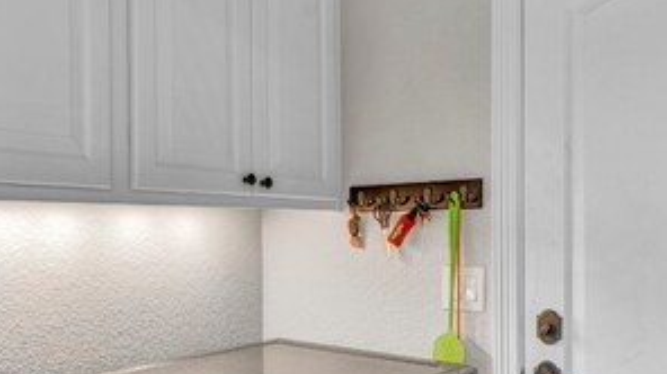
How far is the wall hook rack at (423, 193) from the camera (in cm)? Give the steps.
Endpoints: (348, 198), (483, 193)
Real size ≈ 36.1 cm
Size in pixels = √((483 − 348)² + (198 − 193)²) = 135 px
Focal length ≈ 670 px
Depth = focal length × real size / size in pixels = 670 × 36.1 / 135 = 179.2 cm
